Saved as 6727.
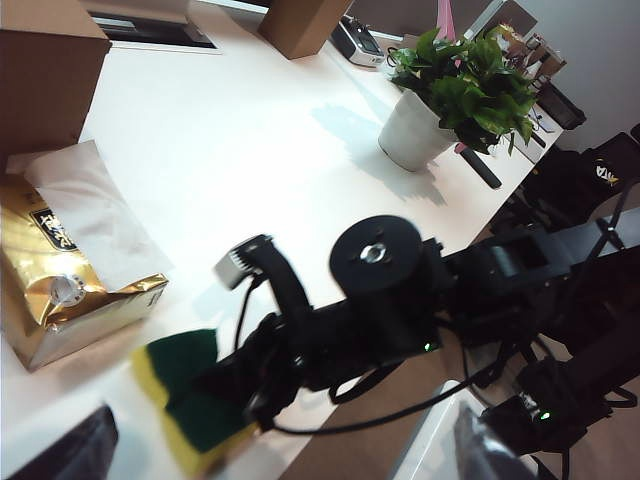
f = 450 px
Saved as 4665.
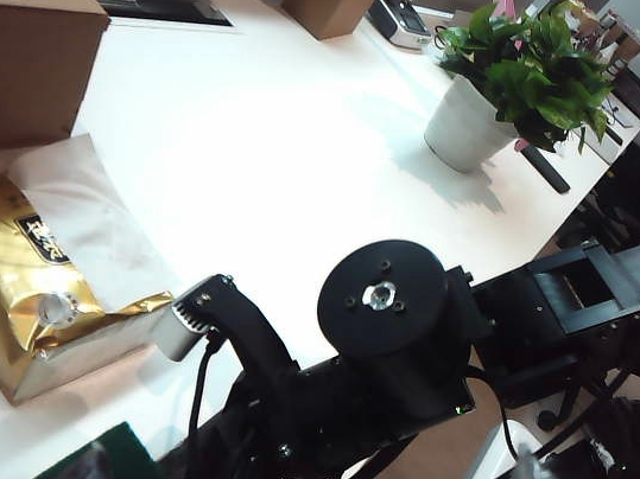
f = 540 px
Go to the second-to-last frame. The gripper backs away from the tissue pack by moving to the right.
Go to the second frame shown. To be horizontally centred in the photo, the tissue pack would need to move right.
